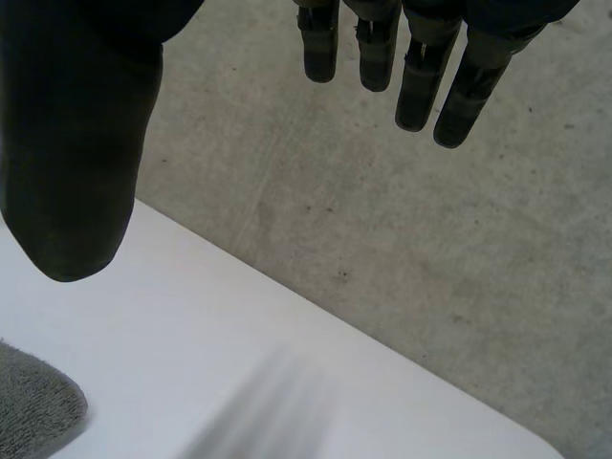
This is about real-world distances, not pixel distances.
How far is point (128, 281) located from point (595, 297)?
2.257 feet

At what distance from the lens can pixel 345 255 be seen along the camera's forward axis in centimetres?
66.9

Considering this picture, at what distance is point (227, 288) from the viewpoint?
61.7 cm

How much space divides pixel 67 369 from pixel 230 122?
48.0 cm

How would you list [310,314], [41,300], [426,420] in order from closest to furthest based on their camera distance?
[41,300] < [426,420] < [310,314]

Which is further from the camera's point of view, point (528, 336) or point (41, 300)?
point (528, 336)

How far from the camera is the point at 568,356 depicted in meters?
0.585

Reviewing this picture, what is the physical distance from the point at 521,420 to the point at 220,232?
2.030ft

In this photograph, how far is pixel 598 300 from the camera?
1.847 feet

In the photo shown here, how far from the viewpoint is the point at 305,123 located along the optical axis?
2.161 feet

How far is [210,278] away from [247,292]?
0.064 metres

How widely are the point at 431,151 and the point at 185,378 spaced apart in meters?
0.482

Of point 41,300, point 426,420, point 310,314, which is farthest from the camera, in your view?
point 310,314

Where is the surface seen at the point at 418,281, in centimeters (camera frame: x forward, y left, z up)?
(63.8, -19.6, -9.4)

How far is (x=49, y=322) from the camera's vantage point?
0.407m

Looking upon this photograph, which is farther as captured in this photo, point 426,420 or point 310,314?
point 310,314

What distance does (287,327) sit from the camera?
0.592 metres

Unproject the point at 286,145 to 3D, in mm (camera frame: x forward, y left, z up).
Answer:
(674, 29, 144)

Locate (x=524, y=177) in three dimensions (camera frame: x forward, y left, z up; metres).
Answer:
(0.570, -0.338, 0.075)

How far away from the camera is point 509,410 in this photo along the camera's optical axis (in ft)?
2.040

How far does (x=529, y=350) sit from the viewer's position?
60.0 cm

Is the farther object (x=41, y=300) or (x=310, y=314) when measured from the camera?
(x=310, y=314)

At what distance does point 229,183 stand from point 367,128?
0.899 feet
